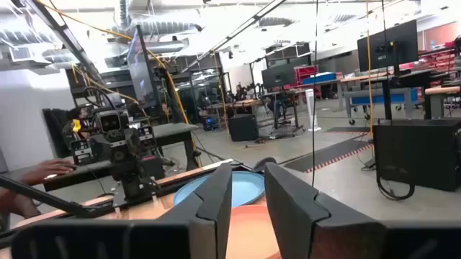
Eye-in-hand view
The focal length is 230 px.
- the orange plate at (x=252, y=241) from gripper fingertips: 15.0 inches.
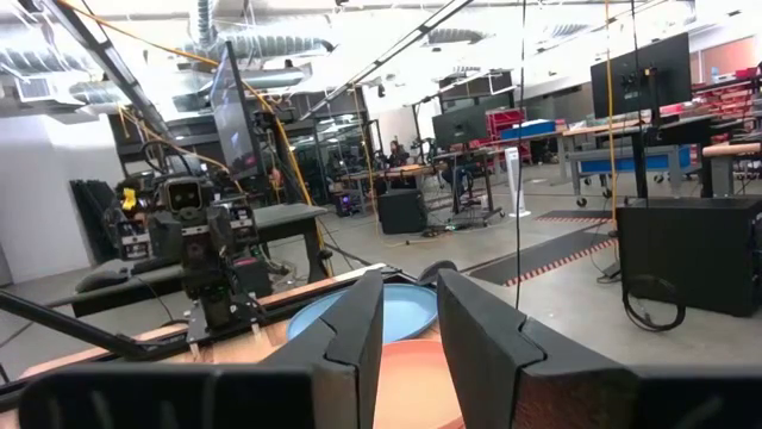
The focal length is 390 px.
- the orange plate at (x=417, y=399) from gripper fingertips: 15.0 inches.
